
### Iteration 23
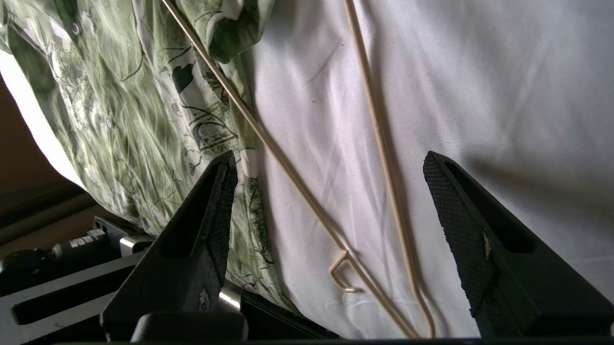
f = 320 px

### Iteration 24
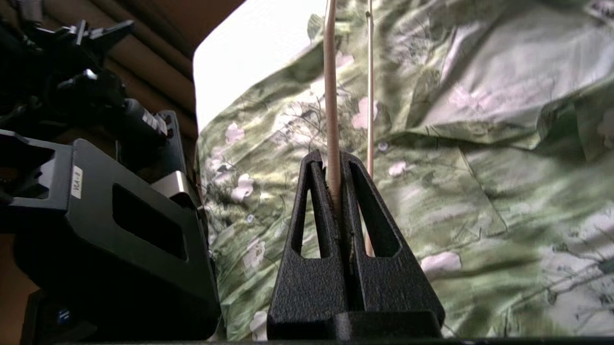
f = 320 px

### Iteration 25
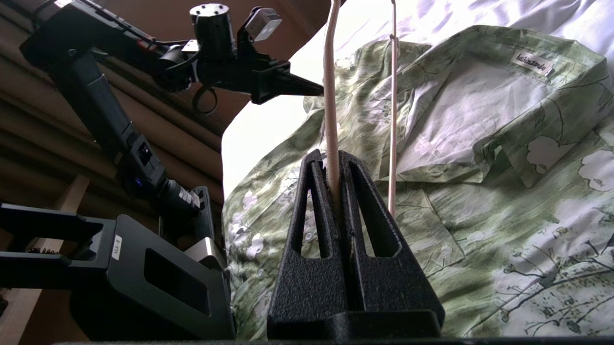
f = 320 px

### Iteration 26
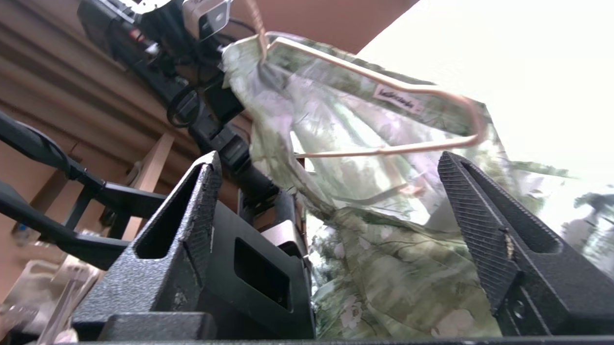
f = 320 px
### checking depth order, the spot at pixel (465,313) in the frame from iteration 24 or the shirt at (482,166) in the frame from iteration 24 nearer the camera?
the spot at pixel (465,313) in the frame from iteration 24

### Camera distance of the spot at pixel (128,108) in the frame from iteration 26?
1391 millimetres

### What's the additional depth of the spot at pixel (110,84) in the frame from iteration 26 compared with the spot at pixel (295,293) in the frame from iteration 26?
810 millimetres

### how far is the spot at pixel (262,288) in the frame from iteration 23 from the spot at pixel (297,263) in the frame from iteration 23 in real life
90 millimetres

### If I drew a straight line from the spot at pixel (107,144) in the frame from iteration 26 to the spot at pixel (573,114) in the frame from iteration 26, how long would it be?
1659 millimetres

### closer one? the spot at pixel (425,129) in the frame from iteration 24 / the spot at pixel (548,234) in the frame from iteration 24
the spot at pixel (548,234) in the frame from iteration 24

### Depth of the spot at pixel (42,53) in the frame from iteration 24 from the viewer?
487 millimetres

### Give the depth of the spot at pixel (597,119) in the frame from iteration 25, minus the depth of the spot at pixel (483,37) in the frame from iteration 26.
-215 millimetres

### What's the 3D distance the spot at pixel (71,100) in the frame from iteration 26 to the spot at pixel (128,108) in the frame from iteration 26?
223 millimetres

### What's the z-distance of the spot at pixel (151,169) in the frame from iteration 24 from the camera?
638 millimetres

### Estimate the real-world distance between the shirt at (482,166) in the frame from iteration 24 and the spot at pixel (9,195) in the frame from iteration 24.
431 millimetres

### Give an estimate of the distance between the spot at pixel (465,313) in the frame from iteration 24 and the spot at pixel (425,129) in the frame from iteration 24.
191 millimetres

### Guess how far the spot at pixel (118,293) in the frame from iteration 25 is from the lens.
362 millimetres

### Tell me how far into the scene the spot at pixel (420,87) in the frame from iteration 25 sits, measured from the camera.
454 millimetres

